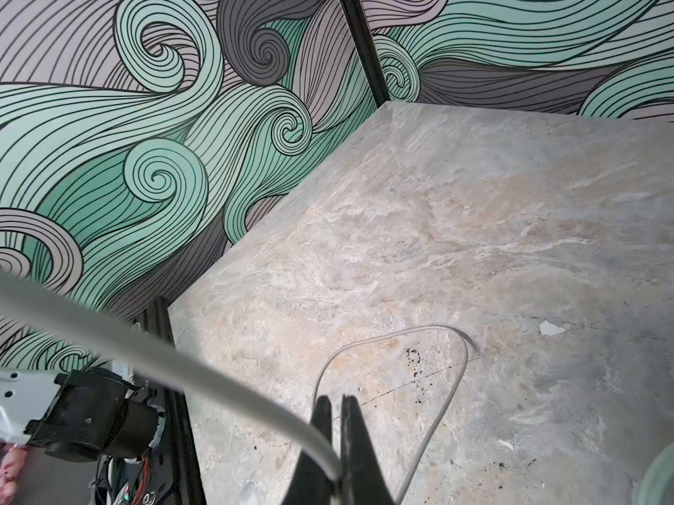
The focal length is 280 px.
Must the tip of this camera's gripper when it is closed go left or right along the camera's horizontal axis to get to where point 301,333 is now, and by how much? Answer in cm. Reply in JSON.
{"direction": "left", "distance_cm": 5.0}

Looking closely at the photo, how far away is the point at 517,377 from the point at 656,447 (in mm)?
93

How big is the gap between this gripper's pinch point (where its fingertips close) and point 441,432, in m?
0.239

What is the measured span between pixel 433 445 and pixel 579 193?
0.331m

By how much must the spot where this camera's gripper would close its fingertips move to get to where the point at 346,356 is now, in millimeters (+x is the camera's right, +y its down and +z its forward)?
(14, 77, 274)

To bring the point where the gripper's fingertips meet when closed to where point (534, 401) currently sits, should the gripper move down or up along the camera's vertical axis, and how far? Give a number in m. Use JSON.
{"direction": "down", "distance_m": 0.078}

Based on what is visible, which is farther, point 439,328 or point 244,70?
point 244,70

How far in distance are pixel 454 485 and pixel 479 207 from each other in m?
0.315

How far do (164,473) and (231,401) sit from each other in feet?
1.458

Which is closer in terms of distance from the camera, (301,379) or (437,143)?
(301,379)

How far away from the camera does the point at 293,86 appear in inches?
25.56

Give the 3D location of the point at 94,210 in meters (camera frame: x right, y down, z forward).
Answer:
(-0.464, -0.076, 0.543)

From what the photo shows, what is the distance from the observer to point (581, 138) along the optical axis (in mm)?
400

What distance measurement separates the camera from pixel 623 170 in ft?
1.139

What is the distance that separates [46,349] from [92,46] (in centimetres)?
55.7

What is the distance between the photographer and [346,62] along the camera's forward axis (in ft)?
2.275

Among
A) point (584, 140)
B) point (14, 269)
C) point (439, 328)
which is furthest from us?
point (14, 269)

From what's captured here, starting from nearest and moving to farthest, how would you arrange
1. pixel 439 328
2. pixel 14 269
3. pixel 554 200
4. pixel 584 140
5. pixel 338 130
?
pixel 439 328, pixel 554 200, pixel 584 140, pixel 14 269, pixel 338 130

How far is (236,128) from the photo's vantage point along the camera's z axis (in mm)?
619

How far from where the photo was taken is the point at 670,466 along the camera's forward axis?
205 millimetres

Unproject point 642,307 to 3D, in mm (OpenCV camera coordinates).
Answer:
(282, 48, 264)

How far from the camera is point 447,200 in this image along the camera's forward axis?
447 millimetres

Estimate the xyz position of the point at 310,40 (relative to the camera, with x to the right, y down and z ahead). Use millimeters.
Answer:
(-58, -444, 629)

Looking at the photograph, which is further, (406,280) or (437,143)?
(437,143)

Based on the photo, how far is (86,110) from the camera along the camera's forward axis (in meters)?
0.483

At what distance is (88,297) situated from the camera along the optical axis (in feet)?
1.951

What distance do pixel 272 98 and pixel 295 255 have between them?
34.9cm
